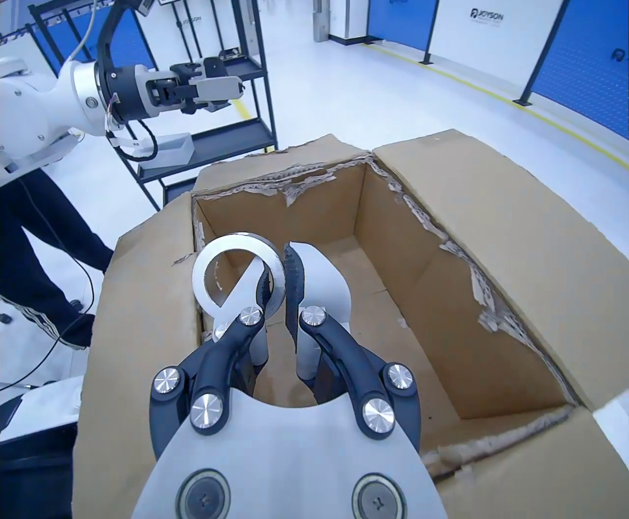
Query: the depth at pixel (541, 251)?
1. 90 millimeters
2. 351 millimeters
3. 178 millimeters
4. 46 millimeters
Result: 3. 178 millimeters
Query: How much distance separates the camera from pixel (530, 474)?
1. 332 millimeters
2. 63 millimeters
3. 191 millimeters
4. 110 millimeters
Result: 4. 110 millimeters
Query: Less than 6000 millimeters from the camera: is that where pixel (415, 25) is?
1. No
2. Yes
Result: 2. Yes
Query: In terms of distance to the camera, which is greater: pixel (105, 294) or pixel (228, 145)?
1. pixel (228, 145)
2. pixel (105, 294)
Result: 1. pixel (228, 145)
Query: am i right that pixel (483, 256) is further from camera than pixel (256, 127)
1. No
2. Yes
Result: 1. No
